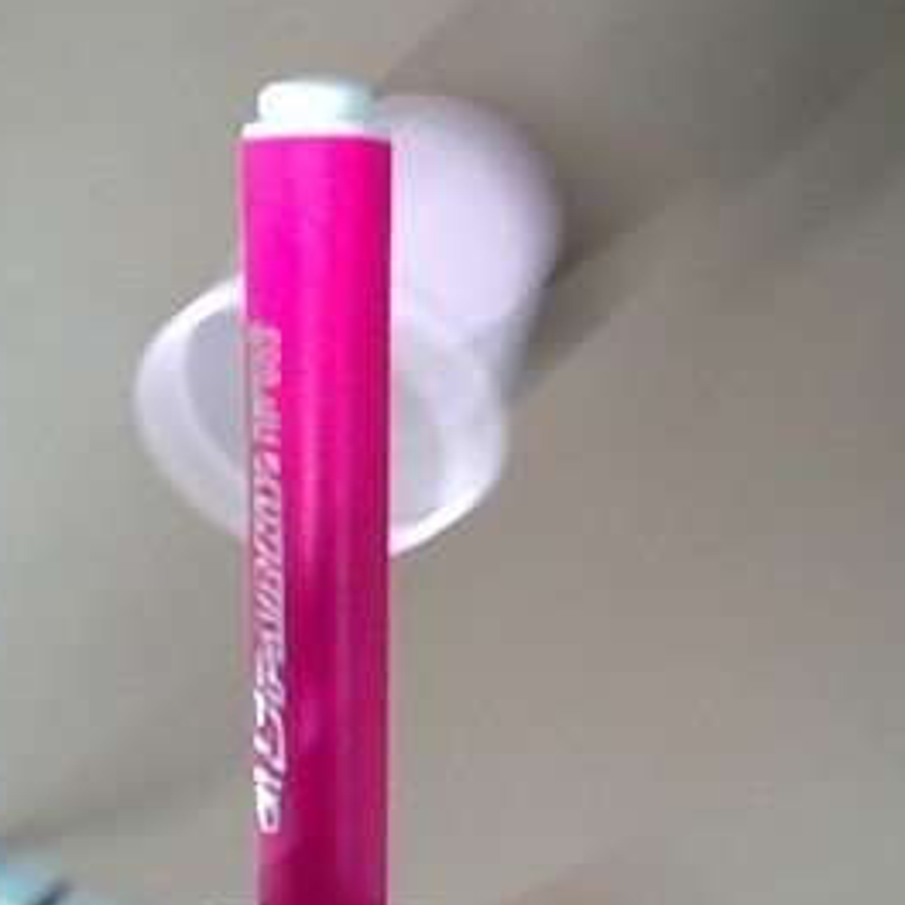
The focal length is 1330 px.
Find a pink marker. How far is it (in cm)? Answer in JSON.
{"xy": [317, 155], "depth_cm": 11.5}
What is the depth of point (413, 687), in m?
0.57
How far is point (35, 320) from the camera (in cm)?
47.5
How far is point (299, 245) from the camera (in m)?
0.12
